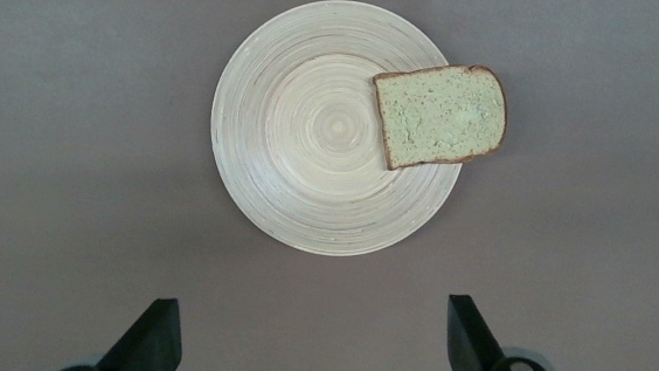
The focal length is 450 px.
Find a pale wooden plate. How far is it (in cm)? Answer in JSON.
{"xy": [306, 139], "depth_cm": 56.8}
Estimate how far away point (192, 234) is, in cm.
59.1
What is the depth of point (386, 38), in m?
0.53
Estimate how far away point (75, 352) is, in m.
0.61
